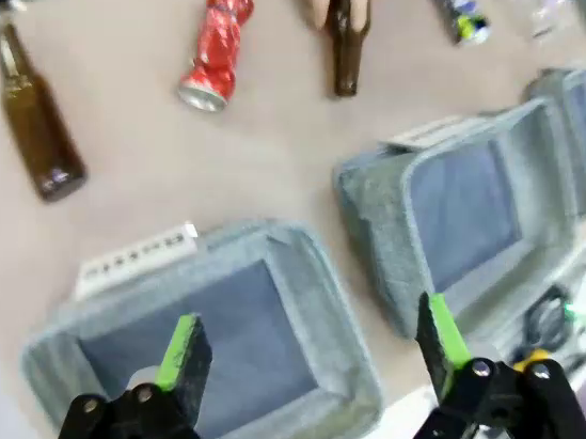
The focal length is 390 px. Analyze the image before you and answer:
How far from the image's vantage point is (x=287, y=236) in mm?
355

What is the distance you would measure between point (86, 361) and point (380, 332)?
12.59 inches

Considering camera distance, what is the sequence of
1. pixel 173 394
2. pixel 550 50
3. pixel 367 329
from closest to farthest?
pixel 173 394 → pixel 367 329 → pixel 550 50

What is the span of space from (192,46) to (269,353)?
33.3 centimetres

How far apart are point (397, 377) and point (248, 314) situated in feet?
0.667

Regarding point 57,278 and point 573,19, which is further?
point 573,19

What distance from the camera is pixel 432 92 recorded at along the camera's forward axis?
0.466m

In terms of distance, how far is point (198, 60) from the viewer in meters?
0.338

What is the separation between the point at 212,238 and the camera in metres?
0.335

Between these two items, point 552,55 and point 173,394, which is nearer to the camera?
point 173,394

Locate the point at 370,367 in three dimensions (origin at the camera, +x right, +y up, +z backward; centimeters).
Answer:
(7.2, -13.7, -33.7)

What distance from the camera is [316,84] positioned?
41.6 cm

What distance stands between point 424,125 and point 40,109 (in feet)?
1.402

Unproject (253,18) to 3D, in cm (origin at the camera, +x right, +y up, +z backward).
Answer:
(-4.5, 22.7, -39.7)

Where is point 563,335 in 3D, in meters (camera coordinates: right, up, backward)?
(0.604, -0.263, -0.693)

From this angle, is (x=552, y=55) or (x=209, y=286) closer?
(x=209, y=286)

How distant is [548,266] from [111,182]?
0.534 metres

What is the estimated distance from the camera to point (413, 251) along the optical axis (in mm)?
319

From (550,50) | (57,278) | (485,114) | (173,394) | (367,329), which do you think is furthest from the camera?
(550,50)

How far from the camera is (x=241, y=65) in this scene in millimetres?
392

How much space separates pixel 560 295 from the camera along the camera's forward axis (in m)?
0.689

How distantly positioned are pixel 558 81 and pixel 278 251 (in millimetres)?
484

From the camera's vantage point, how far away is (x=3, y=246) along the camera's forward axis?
31.2cm
